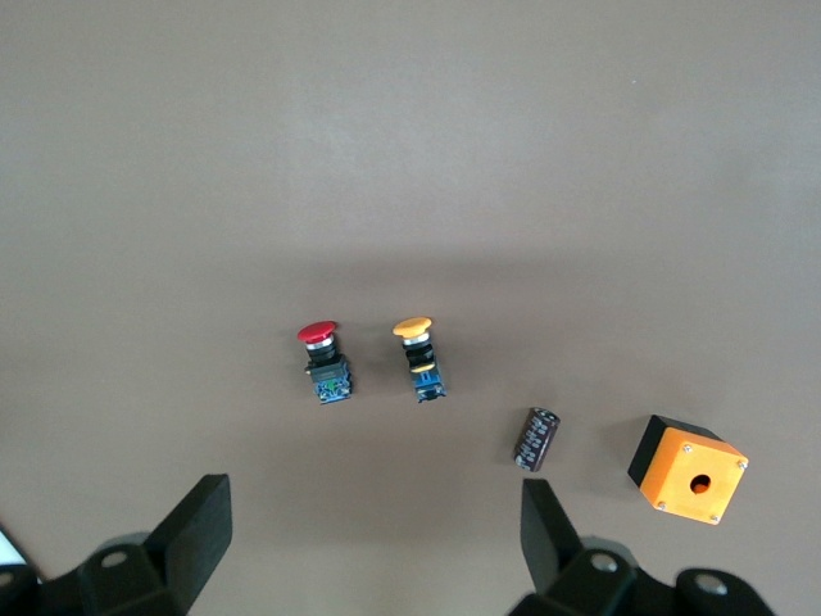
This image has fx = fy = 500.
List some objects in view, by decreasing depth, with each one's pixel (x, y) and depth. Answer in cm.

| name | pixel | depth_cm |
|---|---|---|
| black cylindrical capacitor | [540, 427] | 51.0 |
| red push button | [316, 333] | 48.8 |
| yellow push button | [408, 329] | 48.4 |
| yellow black box | [683, 469] | 48.3 |

